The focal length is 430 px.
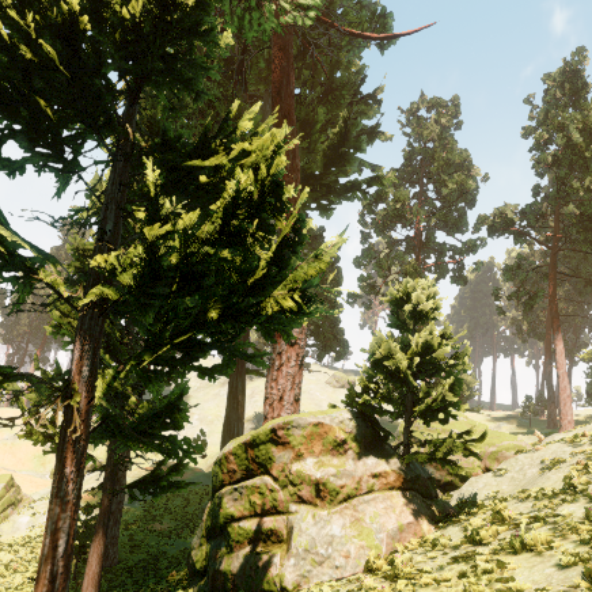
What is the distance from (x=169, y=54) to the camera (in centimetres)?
901

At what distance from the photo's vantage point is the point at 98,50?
25.2ft

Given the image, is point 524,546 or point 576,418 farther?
point 576,418

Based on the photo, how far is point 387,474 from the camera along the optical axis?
44.2 ft

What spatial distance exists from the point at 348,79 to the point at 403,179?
16764 mm

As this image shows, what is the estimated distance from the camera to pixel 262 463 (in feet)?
45.8

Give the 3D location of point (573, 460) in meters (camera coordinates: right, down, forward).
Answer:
(9.12, 5.48, 14.01)

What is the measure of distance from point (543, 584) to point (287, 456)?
799 centimetres

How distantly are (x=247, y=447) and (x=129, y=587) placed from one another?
1016 centimetres

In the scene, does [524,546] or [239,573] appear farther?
[239,573]

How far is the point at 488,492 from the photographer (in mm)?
15930

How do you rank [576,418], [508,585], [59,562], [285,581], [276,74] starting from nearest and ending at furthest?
[59,562] < [508,585] < [285,581] < [276,74] < [576,418]

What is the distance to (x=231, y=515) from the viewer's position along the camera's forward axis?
13.6 metres

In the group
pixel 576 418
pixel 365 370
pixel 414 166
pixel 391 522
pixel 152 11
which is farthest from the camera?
pixel 576 418

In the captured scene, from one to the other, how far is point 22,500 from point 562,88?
54.1 metres

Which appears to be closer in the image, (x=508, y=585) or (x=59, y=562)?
(x=59, y=562)

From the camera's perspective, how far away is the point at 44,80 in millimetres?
8008

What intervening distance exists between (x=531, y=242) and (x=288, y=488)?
46.3 m

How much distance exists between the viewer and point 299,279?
5.97 metres

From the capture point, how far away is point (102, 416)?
33.6ft

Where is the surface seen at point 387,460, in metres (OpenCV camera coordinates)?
(3.00, 5.47, 13.83)

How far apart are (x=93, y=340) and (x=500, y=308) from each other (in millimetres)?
37445

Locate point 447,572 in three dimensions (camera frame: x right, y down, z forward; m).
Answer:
(3.10, 5.69, 8.41)
